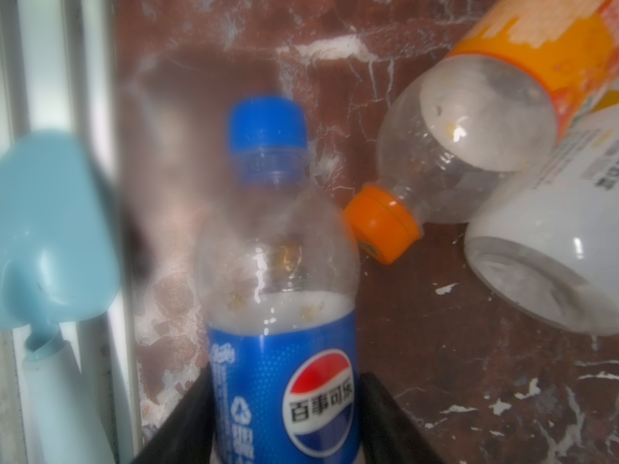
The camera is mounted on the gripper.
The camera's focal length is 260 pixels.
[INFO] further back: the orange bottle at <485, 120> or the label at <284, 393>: the orange bottle
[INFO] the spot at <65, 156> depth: 116 millimetres
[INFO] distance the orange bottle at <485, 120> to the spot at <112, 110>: 165 millimetres
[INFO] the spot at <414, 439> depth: 64 millimetres
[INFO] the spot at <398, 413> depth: 72 millimetres
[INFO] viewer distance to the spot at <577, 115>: 105 millimetres
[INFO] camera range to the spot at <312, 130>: 142 millimetres
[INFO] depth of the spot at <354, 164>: 148 millimetres
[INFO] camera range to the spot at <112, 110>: 124 millimetres
